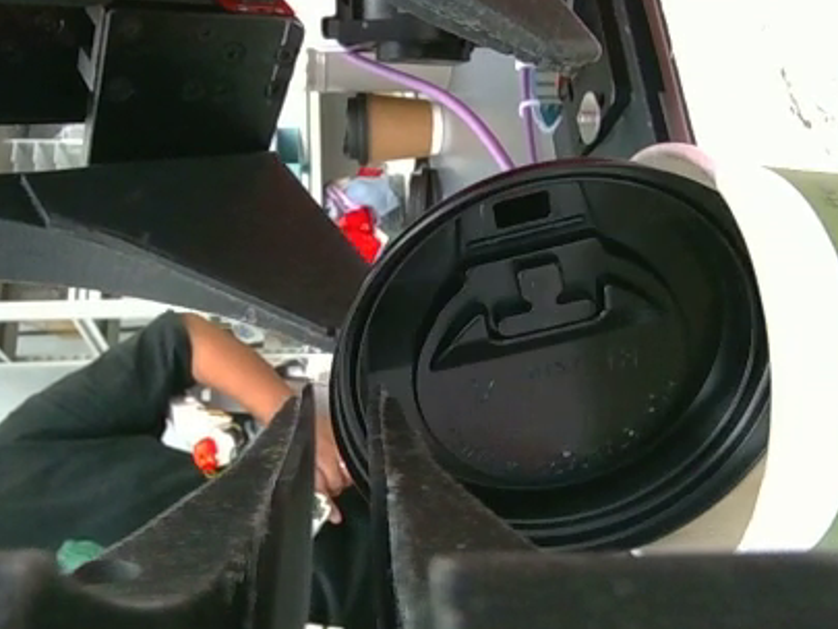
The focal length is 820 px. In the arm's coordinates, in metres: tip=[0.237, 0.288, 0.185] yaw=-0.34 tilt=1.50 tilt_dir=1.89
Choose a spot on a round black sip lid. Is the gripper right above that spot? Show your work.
Round black sip lid: at (559, 325)
Spot straight below the gripper: (730, 398)
Gap right in the image ~ -0.010 m
Gap up in the image ~ 0.014 m
Image right, in the arm's axes = (cos(yaw), sin(yaw)) = (cos(-0.34), sin(-0.34)) = (0.943, -0.333)
Image up, in the arm's axes = (-sin(yaw), cos(yaw)) = (0.333, 0.943)
Move = gap right * image right + gap up * image up = -0.010 * (0.943, -0.333) + 0.014 * (0.333, 0.943) = (-0.005, 0.017) m
Target = tip + move = (0.237, 0.288) + (-0.005, 0.017) = (0.232, 0.305) m
Distance to move = sqrt((-0.005)**2 + 0.017**2) = 0.018 m
Lined up (within 0.02 m)? 0.018 < 0.02, so yes
